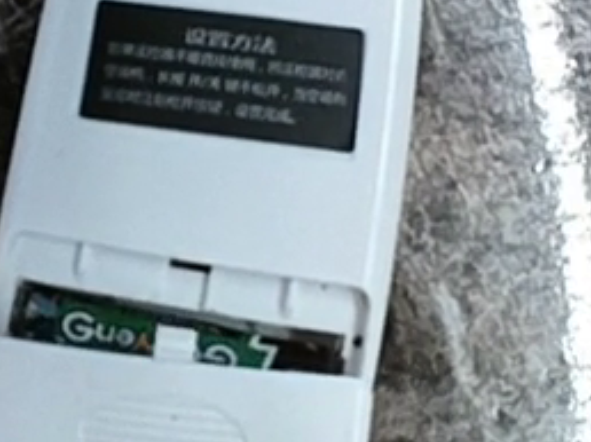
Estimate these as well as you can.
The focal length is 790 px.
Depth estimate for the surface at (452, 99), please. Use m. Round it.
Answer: about 0.12 m
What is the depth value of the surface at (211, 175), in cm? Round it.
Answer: about 10 cm
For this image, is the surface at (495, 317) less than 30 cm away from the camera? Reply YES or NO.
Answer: YES
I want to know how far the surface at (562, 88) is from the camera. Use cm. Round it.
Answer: about 13 cm
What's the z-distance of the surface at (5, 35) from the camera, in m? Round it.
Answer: about 0.12 m
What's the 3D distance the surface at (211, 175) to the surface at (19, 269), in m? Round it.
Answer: about 0.03 m
